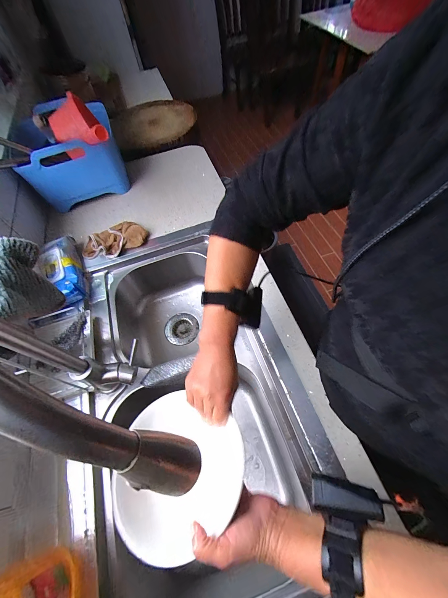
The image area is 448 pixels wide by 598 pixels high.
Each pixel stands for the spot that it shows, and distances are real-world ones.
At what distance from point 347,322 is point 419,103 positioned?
26.0 centimetres

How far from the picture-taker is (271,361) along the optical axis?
0.525 m

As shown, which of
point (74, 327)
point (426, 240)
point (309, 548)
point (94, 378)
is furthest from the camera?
point (74, 327)

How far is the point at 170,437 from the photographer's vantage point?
0.247 m

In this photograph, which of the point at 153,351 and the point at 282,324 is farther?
the point at 153,351

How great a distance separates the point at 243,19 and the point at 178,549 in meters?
2.877

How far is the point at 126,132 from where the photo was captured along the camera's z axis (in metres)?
0.979

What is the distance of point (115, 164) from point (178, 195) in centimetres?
21.9

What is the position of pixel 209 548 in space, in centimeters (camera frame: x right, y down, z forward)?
(-1.6, 26.7, 26.3)

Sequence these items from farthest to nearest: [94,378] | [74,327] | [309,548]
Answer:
[74,327] → [94,378] → [309,548]

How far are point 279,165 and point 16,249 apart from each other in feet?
1.394

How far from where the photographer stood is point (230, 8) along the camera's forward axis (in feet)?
6.141

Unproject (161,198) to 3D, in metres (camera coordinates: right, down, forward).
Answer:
(-0.204, -0.329, 0.809)

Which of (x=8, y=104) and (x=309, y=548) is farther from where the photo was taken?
(x=8, y=104)

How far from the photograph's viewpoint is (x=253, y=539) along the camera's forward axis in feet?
0.890

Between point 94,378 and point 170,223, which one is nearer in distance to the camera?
point 94,378

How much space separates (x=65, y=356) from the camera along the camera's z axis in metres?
0.394

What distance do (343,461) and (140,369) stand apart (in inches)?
17.12

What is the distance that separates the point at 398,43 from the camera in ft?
0.593

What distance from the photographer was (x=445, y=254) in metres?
0.181

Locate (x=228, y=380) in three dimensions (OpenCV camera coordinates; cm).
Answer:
(0.6, 11.6, 35.0)

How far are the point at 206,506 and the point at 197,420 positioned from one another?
0.111 m

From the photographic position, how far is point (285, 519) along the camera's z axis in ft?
0.927
